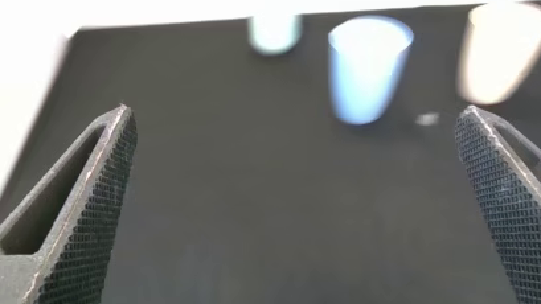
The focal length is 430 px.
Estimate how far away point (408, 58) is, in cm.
60.6
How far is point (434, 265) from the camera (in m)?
0.383
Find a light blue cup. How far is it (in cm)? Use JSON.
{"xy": [372, 40], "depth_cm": 47.6}
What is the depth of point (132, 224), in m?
0.435
